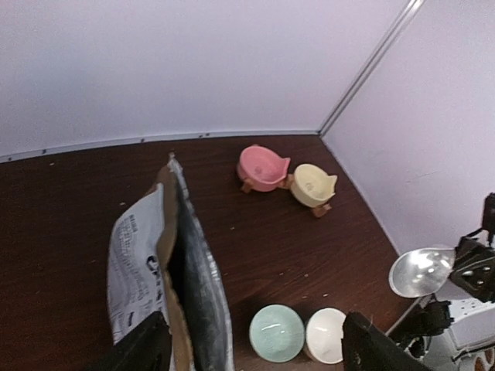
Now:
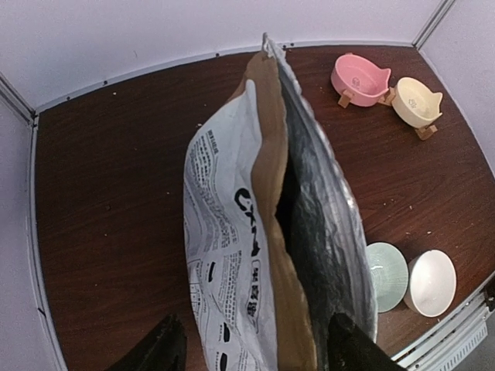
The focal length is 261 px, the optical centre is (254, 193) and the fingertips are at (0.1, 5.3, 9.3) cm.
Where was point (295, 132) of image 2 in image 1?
[184, 222]
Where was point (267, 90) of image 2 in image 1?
[169, 192]
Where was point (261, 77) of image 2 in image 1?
[166, 183]
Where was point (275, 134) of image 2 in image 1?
[171, 223]
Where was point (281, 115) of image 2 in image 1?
[174, 212]
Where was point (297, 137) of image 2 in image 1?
[185, 226]
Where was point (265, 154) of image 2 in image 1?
[164, 235]
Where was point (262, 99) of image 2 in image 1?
[166, 198]
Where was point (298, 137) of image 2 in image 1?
[186, 226]
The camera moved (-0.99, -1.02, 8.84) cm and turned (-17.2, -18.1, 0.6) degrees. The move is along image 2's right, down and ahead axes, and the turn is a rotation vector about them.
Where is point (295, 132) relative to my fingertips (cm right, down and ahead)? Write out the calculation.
Same point in image 1: (184, 222)
Lens distortion: too large to triangulate
Depth by eye ≈ 12.5 cm
Right of the camera = (x - centre x) × depth / focal length = (295 - 254) × 12.5 / 261 = 2.0 cm
Down from the camera = (y - centre y) × depth / focal length = (132 - 193) × 12.5 / 261 = -2.9 cm
Offset = (right, down, depth) - fingertips = (2.0, -2.9, 12.5) - (0.1, 5.3, 9.3) = (1.9, -8.2, 3.2) cm
If I closed now, would that point be between the fingertips? no
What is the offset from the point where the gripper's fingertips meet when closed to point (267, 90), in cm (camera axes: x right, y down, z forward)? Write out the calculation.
Same point in image 1: (169, 192)
Lens distortion: too large to triangulate
Depth by eye ≈ 13.3 cm
Right of the camera ≈ 0.7 cm
Down from the camera ≈ -5.6 cm
Offset = (right, down, depth) - fingertips = (0.7, -5.6, 13.3) - (0.1, 5.3, 9.3) = (0.6, -10.9, 4.0) cm
If I closed now, would that point be between the fingertips? no
